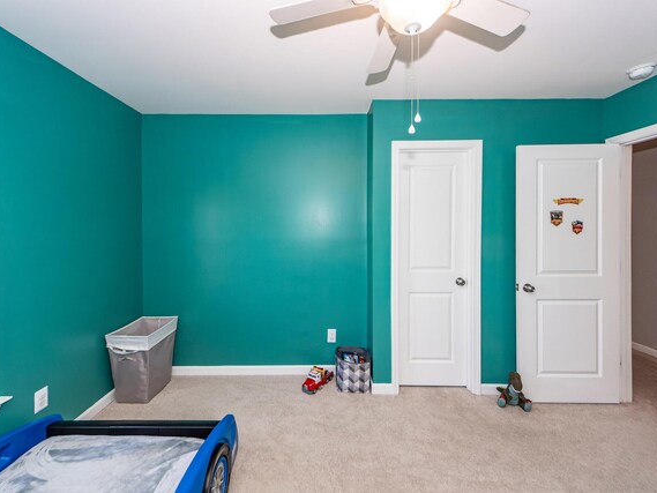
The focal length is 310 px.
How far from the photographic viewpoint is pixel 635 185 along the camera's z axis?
3.69m

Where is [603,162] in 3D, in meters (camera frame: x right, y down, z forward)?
(2.13, -0.65, 2.42)

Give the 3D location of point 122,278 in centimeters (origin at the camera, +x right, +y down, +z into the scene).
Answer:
(-178, 28, 271)

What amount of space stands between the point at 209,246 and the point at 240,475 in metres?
1.89

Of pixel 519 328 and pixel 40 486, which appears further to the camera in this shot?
pixel 519 328

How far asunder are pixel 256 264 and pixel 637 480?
2.93 m

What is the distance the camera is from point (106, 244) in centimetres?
252

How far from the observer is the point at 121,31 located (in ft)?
5.65

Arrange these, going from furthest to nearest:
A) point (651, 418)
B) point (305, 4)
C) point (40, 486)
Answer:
1. point (651, 418)
2. point (40, 486)
3. point (305, 4)

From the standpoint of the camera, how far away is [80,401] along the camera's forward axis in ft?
7.36

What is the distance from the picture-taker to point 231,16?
1.60 meters

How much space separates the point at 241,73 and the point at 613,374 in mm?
3608

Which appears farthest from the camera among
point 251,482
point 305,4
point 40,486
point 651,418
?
point 651,418

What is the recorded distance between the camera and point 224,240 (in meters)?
2.99

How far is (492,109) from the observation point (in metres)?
2.59

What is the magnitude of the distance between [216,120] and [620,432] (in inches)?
157

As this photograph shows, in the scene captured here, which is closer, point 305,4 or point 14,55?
point 305,4

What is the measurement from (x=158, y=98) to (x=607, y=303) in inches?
156

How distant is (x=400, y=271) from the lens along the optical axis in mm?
2694

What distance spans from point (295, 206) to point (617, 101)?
2.76 m

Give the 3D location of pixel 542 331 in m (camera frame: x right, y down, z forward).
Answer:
(1.71, 0.68, 2.50)

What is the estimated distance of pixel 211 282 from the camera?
3.00 m
